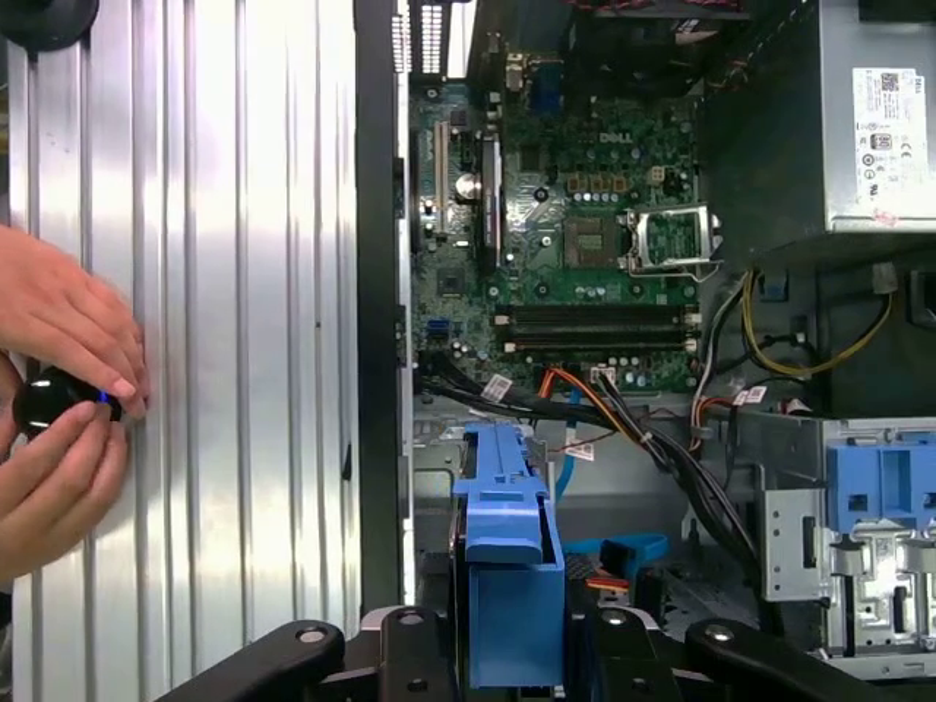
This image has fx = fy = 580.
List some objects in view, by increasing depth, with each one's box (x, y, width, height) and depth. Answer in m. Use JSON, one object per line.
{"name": "metal power supply", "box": [701, 0, 235, 268], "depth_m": 0.329}
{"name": "green motherboard", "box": [411, 83, 287, 310], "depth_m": 0.456}

